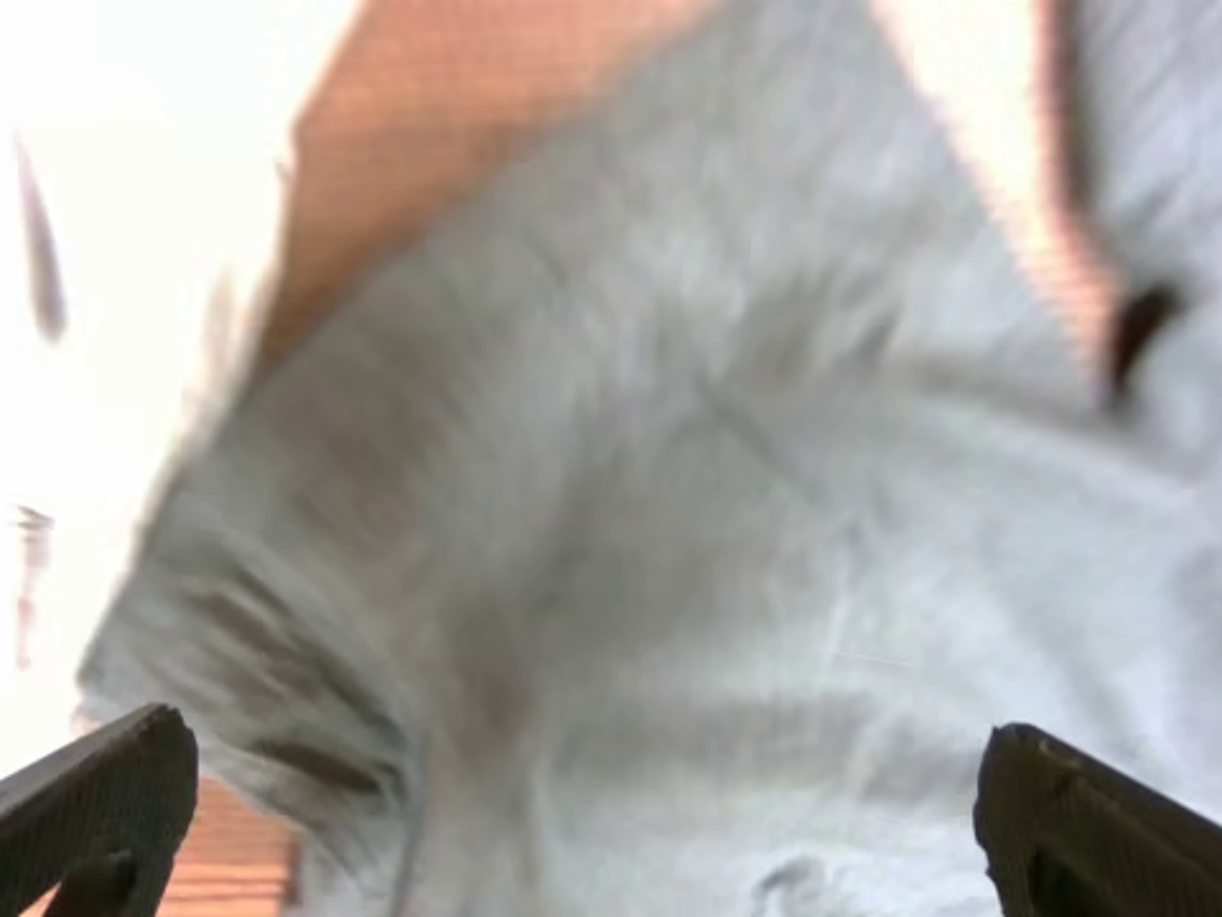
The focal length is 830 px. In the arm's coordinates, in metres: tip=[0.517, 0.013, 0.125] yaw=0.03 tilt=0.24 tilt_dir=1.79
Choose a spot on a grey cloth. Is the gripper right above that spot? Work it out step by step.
Grey cloth: at (681, 518)
Where the gripper would land: (610, 484)
Error right in the picture: about 0.019 m
Error up in the picture: about -0.009 m
Picture right, in the arm's axes = (cos(yaw), sin(yaw)) = (cos(0.03), sin(0.03)) = (1.000, 0.030)
Picture up, in the arm's axes = (-sin(yaw), cos(yaw)) = (-0.030, 1.000)
Move = error right * picture right + error up * picture up = 0.019 * (1.000, 0.030) + (-0.009) * (-0.030, 1.000) = (0.019, -0.008) m
Goal = tip + move = (0.517, 0.013) + (0.019, -0.008) = (0.536, 0.005) m
Distance to move = sqrt(0.019^2 + (-0.008)^2) = 0.021 m
Lined up (within 0.02 m)? 0.021 >= 0.02, so no
